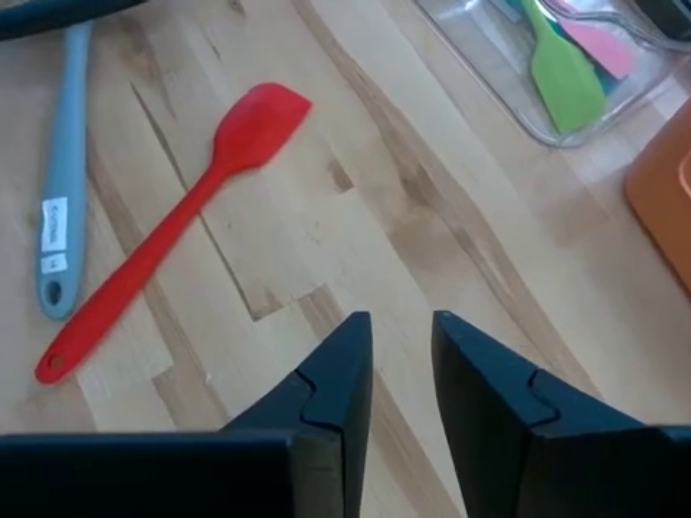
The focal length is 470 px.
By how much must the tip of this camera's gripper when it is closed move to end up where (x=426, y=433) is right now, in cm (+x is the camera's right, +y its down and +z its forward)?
(2.6, 7.1, 12.9)

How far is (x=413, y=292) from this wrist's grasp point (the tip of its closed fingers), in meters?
0.153

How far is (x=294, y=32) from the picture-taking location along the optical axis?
311mm

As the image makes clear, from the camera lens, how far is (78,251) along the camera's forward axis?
0.244 m

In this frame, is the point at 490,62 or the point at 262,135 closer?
the point at 262,135

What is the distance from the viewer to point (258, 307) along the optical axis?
252 mm

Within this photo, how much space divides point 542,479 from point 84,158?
0.913ft

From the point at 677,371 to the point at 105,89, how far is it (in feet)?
1.225

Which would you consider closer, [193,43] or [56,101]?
[56,101]

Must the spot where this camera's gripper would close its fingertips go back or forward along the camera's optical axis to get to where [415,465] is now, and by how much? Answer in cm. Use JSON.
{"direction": "forward", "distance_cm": 12.4}

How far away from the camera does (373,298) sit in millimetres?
258

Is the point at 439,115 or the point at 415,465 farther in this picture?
the point at 439,115

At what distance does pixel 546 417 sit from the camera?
0.060m

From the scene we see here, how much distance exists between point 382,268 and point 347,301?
0.027 m

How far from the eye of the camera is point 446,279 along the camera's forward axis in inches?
10.40

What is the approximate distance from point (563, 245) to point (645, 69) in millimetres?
156

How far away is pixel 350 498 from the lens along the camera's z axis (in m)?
0.067

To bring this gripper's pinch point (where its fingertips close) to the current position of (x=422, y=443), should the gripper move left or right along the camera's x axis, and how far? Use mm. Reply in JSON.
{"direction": "right", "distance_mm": 24}

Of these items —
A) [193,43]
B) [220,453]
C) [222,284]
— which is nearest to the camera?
[220,453]

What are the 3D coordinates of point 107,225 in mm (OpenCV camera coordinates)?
(-129, -18, 260)

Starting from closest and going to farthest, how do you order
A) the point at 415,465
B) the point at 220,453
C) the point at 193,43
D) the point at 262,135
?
1. the point at 220,453
2. the point at 415,465
3. the point at 262,135
4. the point at 193,43

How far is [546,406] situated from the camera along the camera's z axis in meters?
0.063

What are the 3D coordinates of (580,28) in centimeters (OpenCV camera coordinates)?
(16.3, -16.0, 31.4)

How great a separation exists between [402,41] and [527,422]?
1.008ft

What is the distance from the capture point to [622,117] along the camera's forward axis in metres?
0.308

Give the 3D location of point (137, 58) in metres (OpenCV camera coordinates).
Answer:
(-0.129, -0.125, 0.295)

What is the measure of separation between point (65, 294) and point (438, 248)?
0.646 feet
